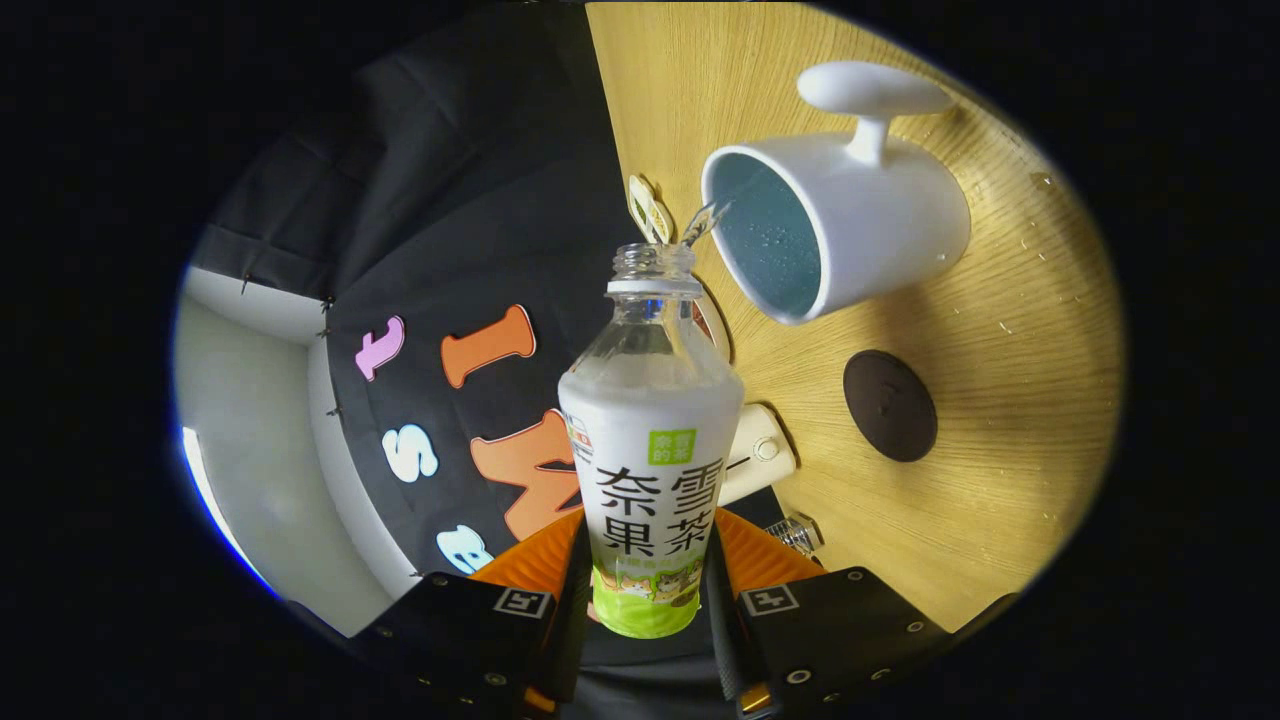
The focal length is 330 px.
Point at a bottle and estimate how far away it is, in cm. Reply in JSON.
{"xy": [651, 386], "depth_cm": 8.6}
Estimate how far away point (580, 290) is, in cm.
74.0
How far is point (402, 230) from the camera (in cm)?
82.7
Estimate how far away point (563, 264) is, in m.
0.754
